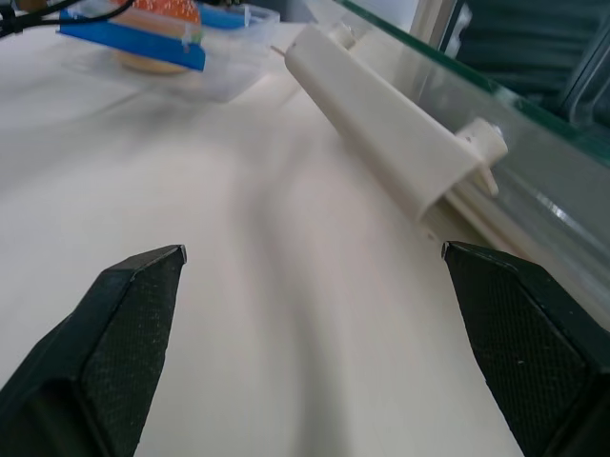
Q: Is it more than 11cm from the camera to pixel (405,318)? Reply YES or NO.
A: YES.
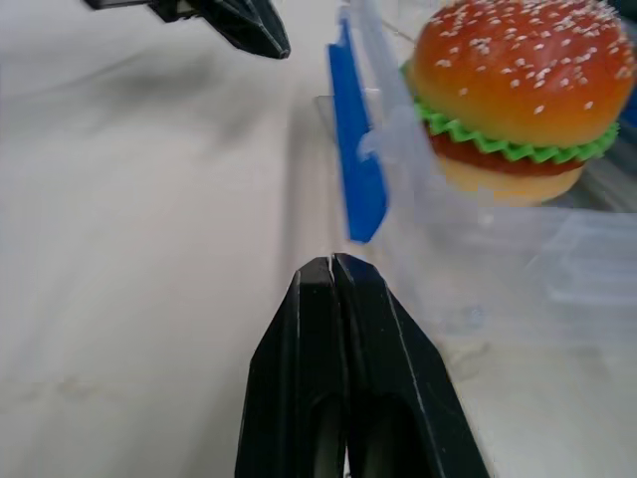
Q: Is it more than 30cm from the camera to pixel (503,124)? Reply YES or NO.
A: NO.
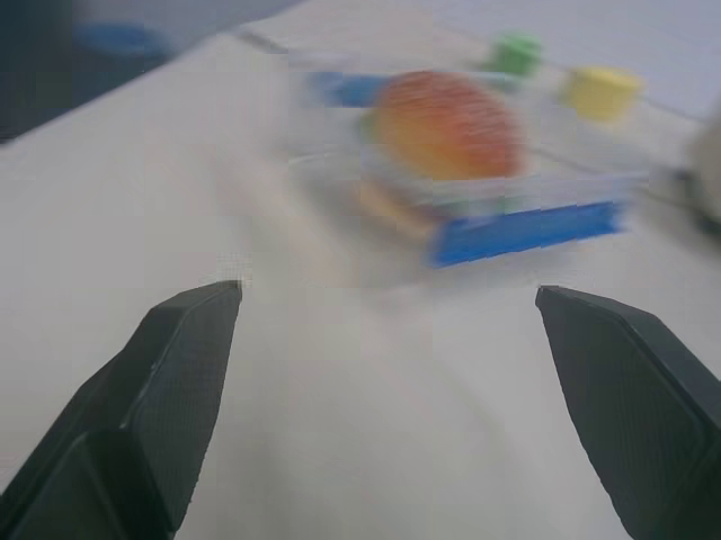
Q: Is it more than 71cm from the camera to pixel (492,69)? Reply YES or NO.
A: NO.
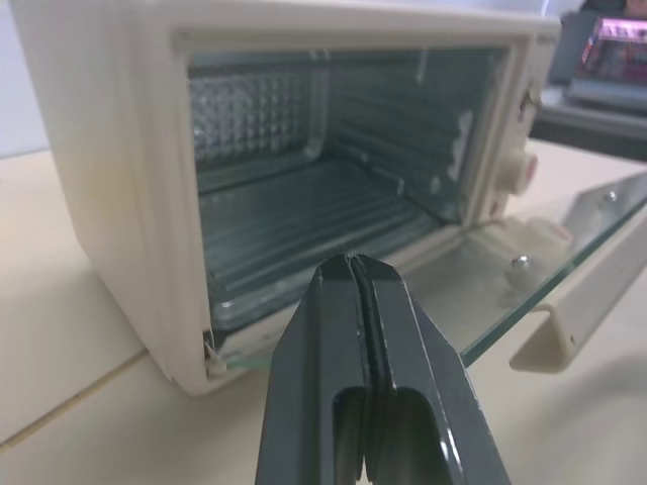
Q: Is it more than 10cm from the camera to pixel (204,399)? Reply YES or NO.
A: YES.
